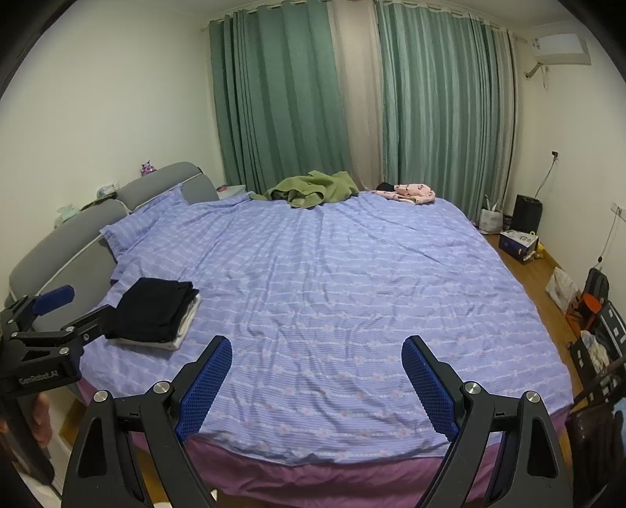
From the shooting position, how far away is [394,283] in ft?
2.632

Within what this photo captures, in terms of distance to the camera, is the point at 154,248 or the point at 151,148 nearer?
the point at 154,248

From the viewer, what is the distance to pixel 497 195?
2107mm

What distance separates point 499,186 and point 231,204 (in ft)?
9.103

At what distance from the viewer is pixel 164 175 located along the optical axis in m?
1.400

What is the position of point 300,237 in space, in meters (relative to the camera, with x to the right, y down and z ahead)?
(-0.073, -0.141, 1.089)

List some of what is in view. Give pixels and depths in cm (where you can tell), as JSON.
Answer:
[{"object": "bed", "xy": [352, 281], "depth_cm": 81.9}, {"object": "pink garment", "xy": [411, 194], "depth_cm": 152.3}, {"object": "folded white garment", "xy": [175, 343], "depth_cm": 61.7}, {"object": "chair", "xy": [595, 313]}]

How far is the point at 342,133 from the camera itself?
6.861ft

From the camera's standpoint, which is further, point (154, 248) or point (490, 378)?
point (154, 248)

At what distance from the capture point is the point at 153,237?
1013mm

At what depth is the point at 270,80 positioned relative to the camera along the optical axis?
1843mm

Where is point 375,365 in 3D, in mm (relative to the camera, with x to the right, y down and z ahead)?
(143, 237, 547)

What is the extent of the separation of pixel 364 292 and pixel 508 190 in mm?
2661

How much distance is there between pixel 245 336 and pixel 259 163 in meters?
2.167

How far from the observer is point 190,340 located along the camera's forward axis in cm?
65.2

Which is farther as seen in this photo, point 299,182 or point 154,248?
point 299,182

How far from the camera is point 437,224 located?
3.959 feet

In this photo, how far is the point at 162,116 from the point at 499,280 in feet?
8.454
